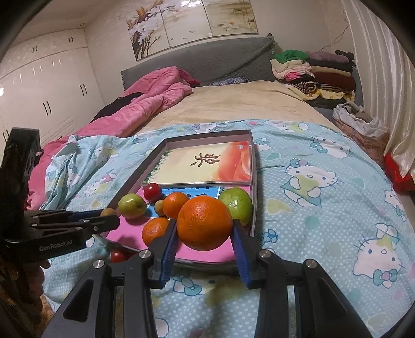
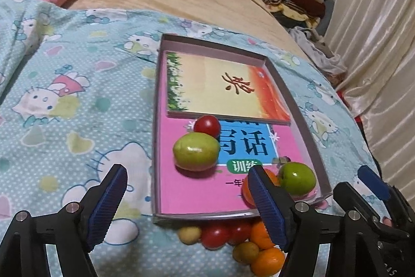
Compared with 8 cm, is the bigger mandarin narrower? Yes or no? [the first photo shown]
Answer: yes
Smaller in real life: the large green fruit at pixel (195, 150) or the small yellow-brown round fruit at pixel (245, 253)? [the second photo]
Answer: the small yellow-brown round fruit
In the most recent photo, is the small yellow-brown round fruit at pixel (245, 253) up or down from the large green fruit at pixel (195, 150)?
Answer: down
